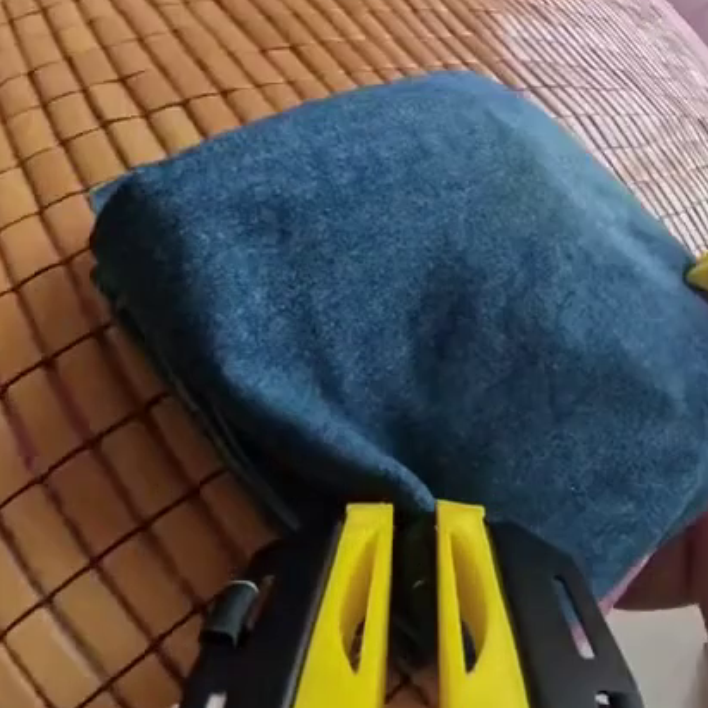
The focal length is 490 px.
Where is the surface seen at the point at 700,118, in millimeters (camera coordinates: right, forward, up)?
(541, 661, 441)

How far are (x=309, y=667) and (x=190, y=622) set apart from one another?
0.136 metres

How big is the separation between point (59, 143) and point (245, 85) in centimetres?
12.9

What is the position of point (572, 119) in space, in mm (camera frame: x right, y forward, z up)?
(207, 450, 251)

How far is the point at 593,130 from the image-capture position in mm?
459

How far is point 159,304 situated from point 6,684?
0.530ft

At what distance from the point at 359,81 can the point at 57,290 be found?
26.7 cm

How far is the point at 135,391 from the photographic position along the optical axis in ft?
0.701

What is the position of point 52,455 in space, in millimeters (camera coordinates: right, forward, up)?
(-132, 190, -35)

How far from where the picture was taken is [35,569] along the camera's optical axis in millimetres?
167

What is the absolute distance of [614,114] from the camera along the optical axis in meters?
0.502

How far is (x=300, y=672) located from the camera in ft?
0.221

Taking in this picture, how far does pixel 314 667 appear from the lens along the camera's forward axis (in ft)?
0.224

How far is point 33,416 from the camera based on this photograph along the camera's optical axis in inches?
7.70

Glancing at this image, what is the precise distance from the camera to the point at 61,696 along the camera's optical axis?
0.145 metres

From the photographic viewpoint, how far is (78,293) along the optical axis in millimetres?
227

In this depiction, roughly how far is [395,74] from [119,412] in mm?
337
